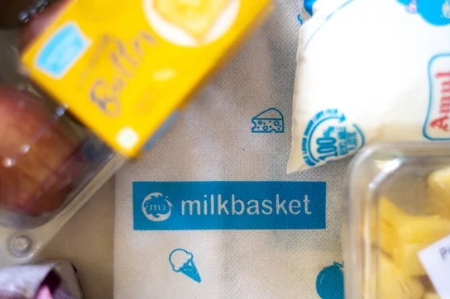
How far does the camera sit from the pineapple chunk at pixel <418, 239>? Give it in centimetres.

Approx. 41.0 cm

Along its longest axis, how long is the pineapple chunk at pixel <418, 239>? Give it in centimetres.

Approx. 3.7 cm

